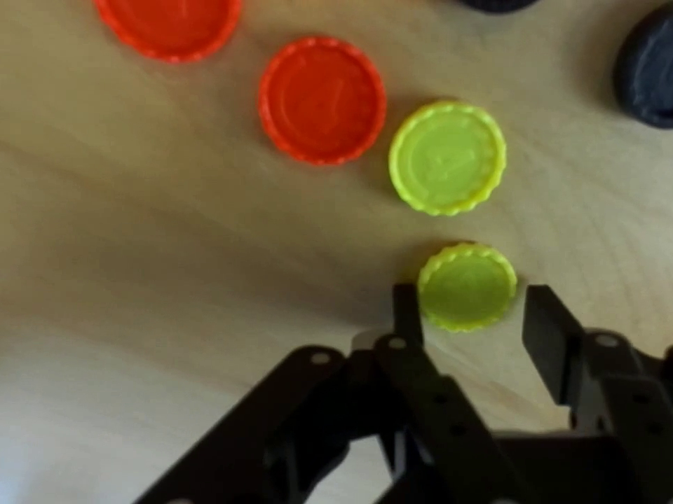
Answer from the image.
- width (the yellow discs seen at (468,289)): 32 mm
